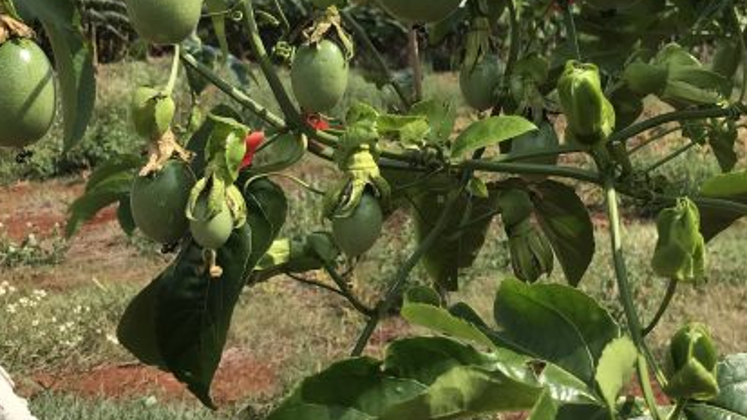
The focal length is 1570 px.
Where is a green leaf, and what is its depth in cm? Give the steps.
Position in the image: (201, 297)
Edge pixels: (154, 364), (277, 189)
Size in the image = √((277 − 154)² + (364 − 189)²) = 214 px
Physical size ≈ 10.7 cm
Depth = focal length × physical size / size in the image = 1570 × 10.7 / 214 = 78.5 cm
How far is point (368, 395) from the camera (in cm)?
60.7
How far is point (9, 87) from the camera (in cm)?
75.8
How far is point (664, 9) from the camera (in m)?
1.042
